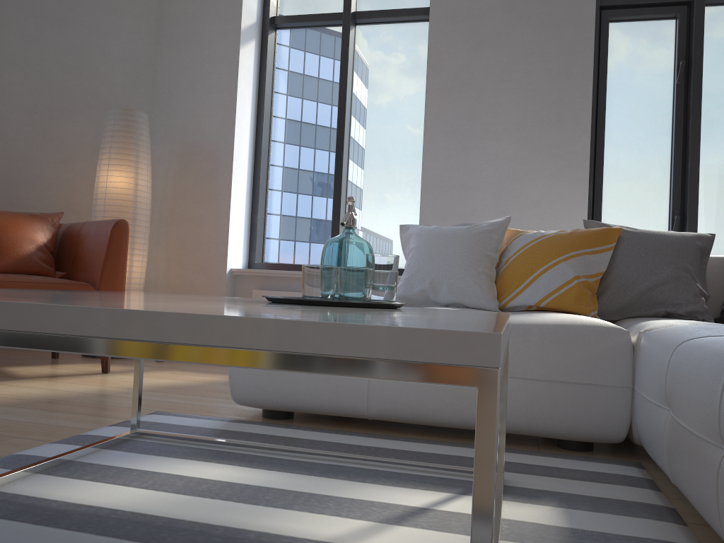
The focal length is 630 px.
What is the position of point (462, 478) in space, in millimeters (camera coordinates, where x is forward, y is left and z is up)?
(1614, -258, -532)

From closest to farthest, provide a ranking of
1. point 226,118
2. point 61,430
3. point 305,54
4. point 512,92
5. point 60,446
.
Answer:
point 60,446, point 61,430, point 512,92, point 226,118, point 305,54

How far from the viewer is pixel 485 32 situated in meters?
3.91

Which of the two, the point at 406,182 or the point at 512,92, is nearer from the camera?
the point at 512,92

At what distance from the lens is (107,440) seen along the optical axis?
1.74 meters

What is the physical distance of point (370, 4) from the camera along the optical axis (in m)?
4.58

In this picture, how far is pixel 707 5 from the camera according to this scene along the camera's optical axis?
4038 millimetres

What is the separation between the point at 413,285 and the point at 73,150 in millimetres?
2737

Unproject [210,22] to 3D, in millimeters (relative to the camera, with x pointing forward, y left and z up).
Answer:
(4366, 1056, 1736)

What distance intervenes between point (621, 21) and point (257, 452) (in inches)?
150

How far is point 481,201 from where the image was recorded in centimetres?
386

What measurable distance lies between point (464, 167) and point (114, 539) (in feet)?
10.4

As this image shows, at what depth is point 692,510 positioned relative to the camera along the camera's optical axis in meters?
1.49

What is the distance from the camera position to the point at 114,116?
3898 mm

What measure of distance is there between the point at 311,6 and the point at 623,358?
3762 millimetres

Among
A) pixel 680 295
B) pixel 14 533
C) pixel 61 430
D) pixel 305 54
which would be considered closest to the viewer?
pixel 14 533

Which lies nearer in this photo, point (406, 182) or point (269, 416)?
point (269, 416)

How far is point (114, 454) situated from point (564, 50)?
3.37 meters

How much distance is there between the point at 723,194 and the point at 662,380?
9.74 ft

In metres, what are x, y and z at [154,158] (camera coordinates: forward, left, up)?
(4.42, 1.46, 0.80)

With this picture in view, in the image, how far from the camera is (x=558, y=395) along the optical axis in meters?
1.95

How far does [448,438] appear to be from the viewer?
6.99ft
